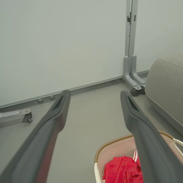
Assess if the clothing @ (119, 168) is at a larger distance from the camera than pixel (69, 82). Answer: No.
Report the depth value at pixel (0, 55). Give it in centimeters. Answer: 66.1 centimeters.
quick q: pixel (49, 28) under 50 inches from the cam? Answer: Yes.
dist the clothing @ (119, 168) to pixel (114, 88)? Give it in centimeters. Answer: 61.9 centimeters.
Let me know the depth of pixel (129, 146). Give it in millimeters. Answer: 485 millimeters.
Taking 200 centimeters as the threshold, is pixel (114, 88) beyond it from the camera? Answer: No.
